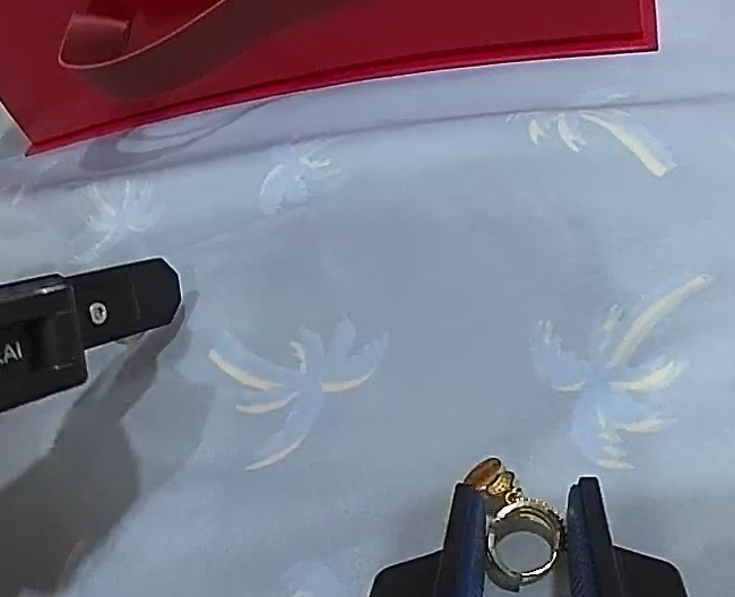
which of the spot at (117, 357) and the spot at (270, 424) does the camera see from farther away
The spot at (117, 357) is further.

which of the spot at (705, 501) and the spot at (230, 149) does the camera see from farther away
The spot at (230, 149) is further.

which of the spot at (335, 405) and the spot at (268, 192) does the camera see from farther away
The spot at (268, 192) is further.

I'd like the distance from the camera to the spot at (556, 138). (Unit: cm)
About 20.1 cm from the camera.

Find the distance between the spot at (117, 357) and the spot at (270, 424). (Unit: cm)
Roughly 6.7 cm.

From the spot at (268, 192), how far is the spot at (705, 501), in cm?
About 16.6 cm.

